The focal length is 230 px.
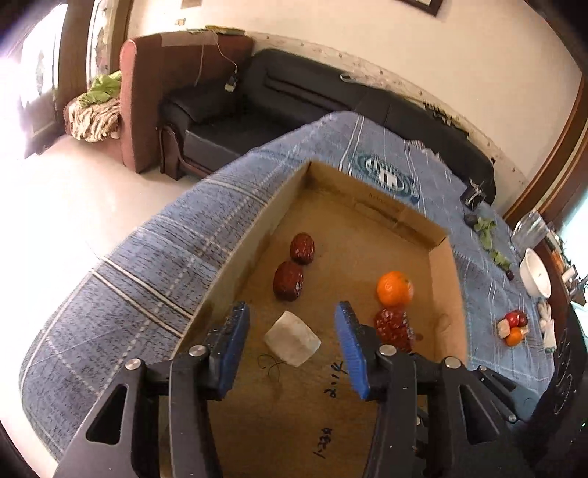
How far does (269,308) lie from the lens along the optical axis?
160mm

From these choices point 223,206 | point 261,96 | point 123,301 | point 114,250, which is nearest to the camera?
point 123,301

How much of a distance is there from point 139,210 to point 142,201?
0.236 ft

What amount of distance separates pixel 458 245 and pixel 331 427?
351mm

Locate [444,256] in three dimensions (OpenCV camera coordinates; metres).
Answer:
(0.187, 0.011, 0.234)

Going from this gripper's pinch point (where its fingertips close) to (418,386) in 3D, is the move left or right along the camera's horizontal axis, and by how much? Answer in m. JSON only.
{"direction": "right", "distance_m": 0.046}

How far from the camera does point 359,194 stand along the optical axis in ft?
0.837

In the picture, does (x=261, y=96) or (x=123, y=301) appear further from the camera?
(x=261, y=96)

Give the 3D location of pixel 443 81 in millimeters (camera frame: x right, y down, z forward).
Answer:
(971, -1069, 906)

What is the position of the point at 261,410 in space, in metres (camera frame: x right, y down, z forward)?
(-0.019, 0.101, 0.113)

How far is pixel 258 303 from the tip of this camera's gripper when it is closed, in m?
0.039

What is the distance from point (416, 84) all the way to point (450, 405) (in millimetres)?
1652

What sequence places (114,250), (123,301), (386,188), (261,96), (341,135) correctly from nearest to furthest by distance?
(123,301) < (114,250) < (386,188) < (341,135) < (261,96)

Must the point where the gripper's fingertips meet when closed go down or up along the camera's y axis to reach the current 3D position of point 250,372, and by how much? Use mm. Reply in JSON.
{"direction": "down", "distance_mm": 45}

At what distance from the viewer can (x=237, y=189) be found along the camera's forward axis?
0.730ft

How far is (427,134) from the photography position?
3.365 feet

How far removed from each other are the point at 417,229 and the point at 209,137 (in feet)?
3.422

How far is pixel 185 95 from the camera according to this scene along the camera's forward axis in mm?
963

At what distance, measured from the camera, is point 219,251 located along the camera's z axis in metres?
0.172

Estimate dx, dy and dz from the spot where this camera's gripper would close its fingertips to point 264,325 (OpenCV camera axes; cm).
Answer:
(-2.0, 2.0, 2.0)

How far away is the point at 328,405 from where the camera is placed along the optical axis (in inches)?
4.91

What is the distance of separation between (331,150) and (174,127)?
1.105 metres

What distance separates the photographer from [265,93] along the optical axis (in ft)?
3.913

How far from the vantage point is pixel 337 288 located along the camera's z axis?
0.615ft

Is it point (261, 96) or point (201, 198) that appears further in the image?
point (261, 96)

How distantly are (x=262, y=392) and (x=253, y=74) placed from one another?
5.352 ft
